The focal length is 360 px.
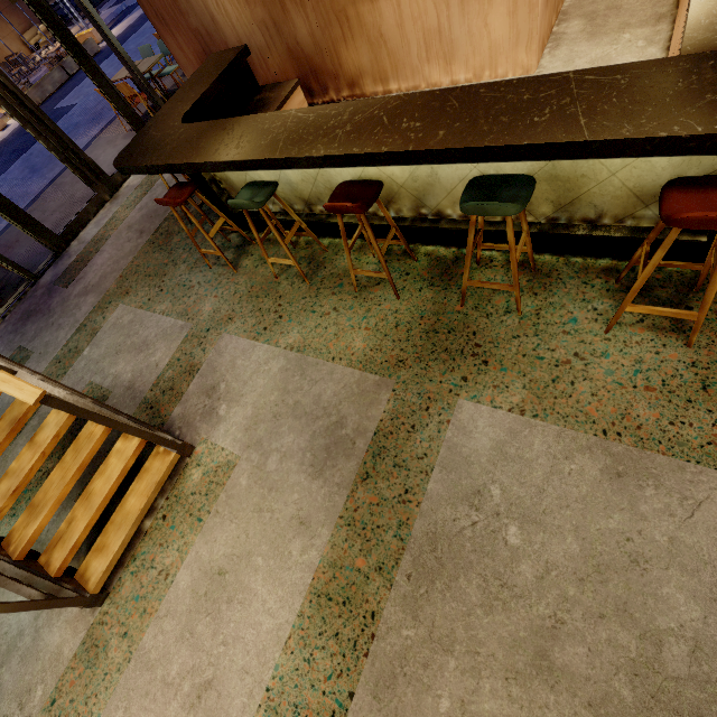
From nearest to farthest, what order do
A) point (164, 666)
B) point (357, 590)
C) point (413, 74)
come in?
point (357, 590) < point (164, 666) < point (413, 74)

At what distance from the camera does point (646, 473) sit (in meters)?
2.00

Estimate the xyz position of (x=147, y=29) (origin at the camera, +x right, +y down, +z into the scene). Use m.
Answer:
(-8.73, -13.59, 14.82)

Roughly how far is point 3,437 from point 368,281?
3218mm

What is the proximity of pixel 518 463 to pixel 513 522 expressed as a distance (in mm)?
349

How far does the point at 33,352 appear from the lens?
4859mm

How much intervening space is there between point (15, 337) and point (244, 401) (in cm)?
451

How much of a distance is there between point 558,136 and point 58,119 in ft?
56.9

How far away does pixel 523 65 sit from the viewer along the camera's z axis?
404cm

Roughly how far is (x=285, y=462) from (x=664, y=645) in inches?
92.8

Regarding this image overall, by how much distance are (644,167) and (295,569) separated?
3348 millimetres

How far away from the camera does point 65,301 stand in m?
5.23

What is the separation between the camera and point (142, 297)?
4.59 metres

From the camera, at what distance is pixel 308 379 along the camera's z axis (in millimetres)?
3096

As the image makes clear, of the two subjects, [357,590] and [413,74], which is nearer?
[357,590]

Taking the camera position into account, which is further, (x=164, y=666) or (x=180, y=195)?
(x=180, y=195)

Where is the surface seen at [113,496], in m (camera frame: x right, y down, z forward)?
(-2.19, 1.24, 3.20)

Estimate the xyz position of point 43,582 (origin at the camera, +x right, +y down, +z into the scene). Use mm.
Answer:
(-2277, 1613, 2588)

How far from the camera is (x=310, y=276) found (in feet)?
12.2

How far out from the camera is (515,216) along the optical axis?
2.84 m

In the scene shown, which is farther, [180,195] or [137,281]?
[137,281]

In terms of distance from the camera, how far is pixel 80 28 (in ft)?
67.3

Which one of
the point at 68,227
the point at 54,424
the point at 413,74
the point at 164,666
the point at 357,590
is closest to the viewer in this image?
the point at 357,590
